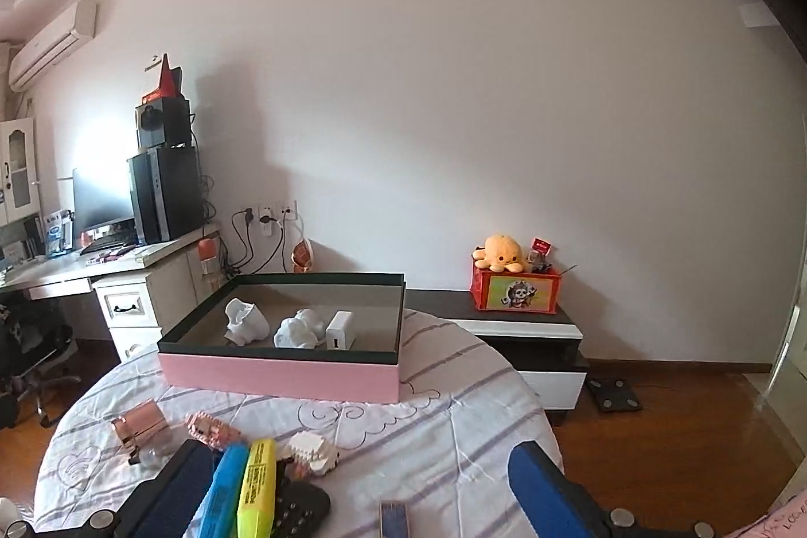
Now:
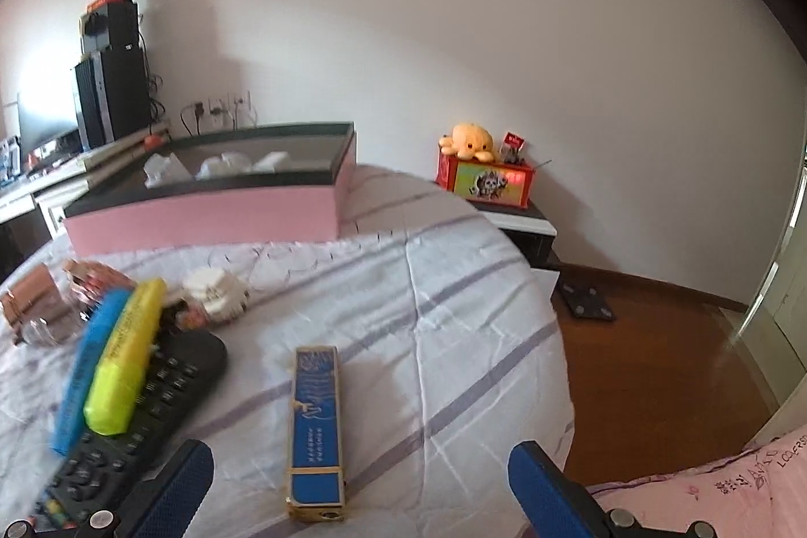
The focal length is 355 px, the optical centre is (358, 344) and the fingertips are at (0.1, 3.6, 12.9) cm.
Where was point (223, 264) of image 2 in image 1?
[313, 422]
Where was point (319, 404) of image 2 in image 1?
out of view
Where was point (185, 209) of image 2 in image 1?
[273, 367]
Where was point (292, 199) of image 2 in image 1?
[364, 372]
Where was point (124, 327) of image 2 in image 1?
[254, 480]
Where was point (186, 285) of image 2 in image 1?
[294, 447]
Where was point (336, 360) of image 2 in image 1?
[407, 510]
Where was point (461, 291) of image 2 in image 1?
[490, 449]
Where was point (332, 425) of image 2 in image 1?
out of view
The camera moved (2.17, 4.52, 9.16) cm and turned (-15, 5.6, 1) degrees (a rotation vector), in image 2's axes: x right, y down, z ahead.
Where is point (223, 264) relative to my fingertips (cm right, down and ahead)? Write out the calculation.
Match in image 1: (313, 422)
Lens distortion: too large to triangulate
Estimated depth ≈ 24.3 cm
Right of the camera ≈ -9.9 cm
Down from the camera ≈ -5.9 cm
Offset = (right, down, depth) - fingertips = (-9.9, -5.9, 24.3) - (0.1, 3.6, 12.9) = (-10.0, -9.5, 11.4) cm
Between the fingers? no
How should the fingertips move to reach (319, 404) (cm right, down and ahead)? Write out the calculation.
Match in image 1: out of view, so can't triangulate
Estimated depth ≈ 13.9 cm
Right of the camera = (x - centre x) · depth / focal length = (319 - 358) · 13.9 / 355 = -1.5 cm
Down from the camera = (y - centre y) · depth / focal length = (404 - 344) · 13.9 / 355 = 2.3 cm
Offset = (right, down, depth) - fingertips = (-1.5, 2.3, 13.9) - (0.1, 3.6, 12.9) = (-1.6, -1.3, 1.0) cm
Between the fingers? maybe
